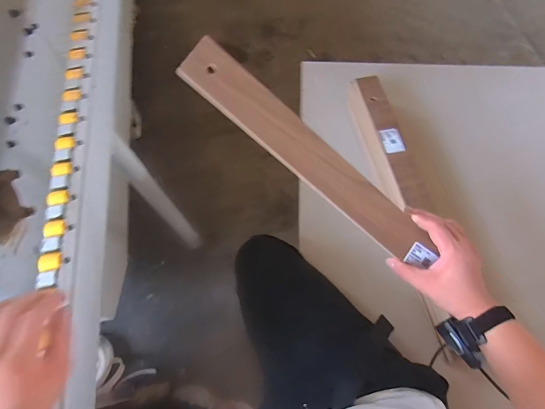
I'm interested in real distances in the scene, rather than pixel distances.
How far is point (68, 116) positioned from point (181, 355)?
109.6 cm

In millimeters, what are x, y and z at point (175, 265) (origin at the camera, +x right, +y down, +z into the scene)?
(-402, 255, 1442)

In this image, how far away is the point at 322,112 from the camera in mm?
976

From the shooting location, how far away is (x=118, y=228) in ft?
4.082

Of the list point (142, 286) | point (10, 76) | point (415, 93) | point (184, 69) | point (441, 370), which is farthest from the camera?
point (142, 286)

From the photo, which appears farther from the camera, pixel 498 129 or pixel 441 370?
pixel 498 129

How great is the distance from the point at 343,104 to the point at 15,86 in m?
0.781

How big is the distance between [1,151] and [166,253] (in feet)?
2.614

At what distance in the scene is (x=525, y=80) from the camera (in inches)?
33.79

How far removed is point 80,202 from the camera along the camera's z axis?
1.772 ft

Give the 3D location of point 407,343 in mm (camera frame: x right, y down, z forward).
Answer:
(266, 275, 685)

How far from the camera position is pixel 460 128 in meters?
0.958

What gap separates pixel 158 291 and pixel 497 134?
1282 mm

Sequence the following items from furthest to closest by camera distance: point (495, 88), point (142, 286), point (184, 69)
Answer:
point (142, 286) > point (495, 88) > point (184, 69)

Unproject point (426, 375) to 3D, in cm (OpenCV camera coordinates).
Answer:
(24.8, 27.5, 55.7)

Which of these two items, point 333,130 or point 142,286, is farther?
point 142,286

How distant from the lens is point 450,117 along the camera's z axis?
0.977m

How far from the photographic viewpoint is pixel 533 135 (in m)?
0.888

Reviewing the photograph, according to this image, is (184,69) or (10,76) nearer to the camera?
(184,69)

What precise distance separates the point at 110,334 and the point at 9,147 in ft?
2.532

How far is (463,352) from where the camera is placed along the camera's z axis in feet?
1.600

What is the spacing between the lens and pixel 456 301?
1.536ft
